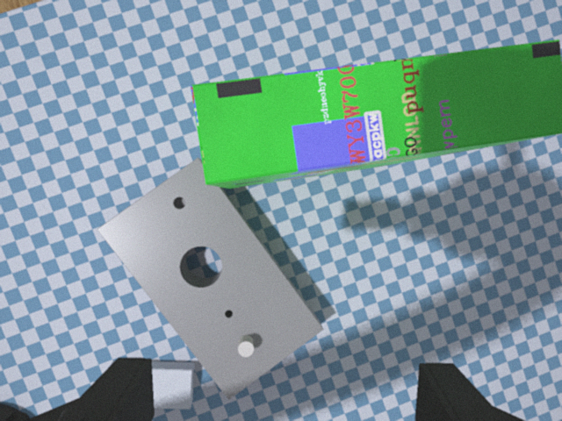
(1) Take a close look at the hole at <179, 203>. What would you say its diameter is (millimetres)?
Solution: 9 mm
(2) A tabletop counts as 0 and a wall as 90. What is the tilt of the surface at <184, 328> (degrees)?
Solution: 0°
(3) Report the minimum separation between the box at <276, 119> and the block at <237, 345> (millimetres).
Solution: 4 mm
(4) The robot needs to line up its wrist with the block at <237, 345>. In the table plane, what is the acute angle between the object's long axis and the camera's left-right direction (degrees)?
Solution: 54°
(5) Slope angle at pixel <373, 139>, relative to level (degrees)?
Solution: 0°
